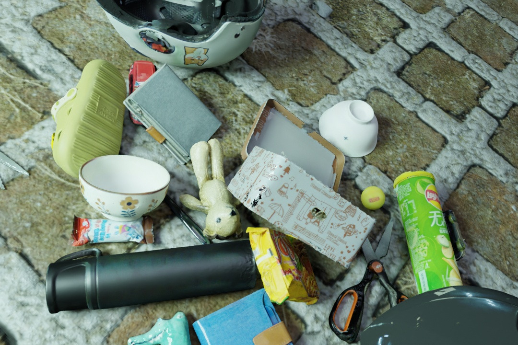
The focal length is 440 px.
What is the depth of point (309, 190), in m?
0.589
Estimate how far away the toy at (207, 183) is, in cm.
65.0
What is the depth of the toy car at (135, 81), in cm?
71.7
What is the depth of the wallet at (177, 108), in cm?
69.0
